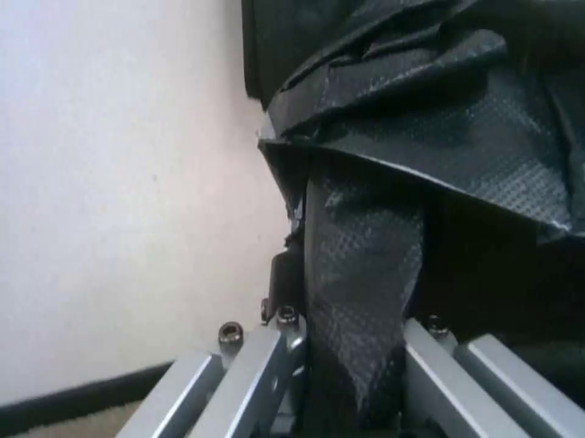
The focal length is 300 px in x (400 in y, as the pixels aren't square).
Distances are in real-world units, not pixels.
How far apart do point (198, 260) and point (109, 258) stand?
0.396 ft

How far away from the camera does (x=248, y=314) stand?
1.762ft

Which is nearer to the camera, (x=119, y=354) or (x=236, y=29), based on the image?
(x=236, y=29)

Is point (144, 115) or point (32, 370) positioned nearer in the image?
point (144, 115)

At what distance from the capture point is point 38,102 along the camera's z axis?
304 mm

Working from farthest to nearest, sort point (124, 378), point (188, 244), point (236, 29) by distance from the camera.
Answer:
point (124, 378), point (188, 244), point (236, 29)

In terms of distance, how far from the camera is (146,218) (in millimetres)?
406

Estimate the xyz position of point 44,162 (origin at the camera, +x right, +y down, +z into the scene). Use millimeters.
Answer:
(-283, -51, 335)

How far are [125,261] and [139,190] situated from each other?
0.096 meters

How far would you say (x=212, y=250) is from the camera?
0.458 m

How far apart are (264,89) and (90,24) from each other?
0.174m

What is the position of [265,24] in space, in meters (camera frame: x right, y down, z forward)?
(-0.025, -0.142, 0.283)

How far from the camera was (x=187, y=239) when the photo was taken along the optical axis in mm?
438

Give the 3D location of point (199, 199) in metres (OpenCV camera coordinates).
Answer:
(-0.130, -0.024, 0.414)

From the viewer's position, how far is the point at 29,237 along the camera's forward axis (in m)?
0.372

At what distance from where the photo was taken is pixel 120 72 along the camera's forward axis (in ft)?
1.028

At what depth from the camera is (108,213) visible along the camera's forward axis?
389 mm

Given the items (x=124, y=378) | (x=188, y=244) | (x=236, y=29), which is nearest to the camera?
(x=236, y=29)

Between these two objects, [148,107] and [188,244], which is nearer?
[148,107]

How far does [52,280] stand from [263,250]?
0.298 meters

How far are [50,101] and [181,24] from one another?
0.496ft

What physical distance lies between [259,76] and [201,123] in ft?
0.327

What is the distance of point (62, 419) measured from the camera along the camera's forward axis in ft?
1.685
